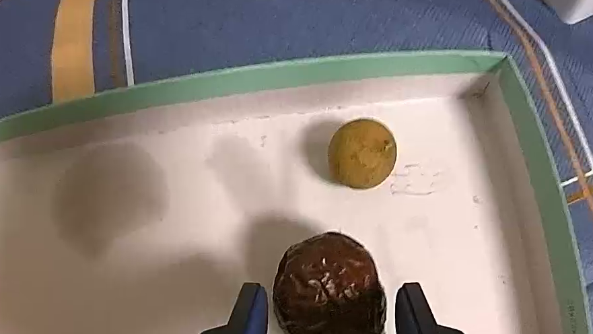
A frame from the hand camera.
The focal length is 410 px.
### what move in the camera's directions, left/right, up/down and forward/back, gets the small tan fruit at column 361, row 154 to where the wrinkled dark fruit at column 334, row 322 is? I need it in millimeters.
10 mm left, 52 mm down and 24 mm back.

### Is the width of the small tan fruit at column 361, row 154 over 50 mm? (yes/no)
No.

